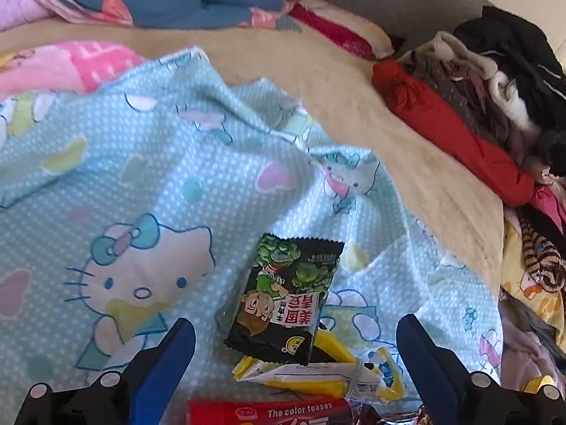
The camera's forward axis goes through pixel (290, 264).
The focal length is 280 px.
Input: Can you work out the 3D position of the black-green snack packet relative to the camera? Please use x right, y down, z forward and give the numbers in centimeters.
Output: (-0.3, 2.5, 15.7)
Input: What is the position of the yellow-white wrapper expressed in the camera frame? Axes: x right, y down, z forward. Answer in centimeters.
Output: (1.4, 7.4, 15.7)
